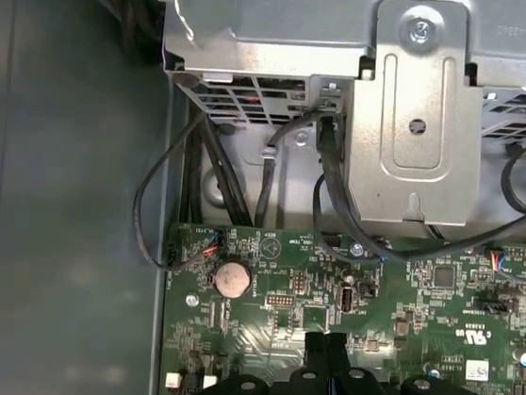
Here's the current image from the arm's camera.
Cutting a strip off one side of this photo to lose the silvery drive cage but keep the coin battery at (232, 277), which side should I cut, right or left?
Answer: right
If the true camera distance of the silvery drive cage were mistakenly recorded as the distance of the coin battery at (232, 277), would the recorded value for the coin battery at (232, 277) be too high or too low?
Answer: too low
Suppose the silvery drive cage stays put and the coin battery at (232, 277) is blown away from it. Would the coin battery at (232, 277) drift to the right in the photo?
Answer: no
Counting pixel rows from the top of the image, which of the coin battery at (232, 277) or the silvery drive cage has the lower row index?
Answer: the silvery drive cage
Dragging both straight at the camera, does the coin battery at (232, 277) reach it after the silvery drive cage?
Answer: yes
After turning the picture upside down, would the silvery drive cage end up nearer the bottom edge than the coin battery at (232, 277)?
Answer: yes
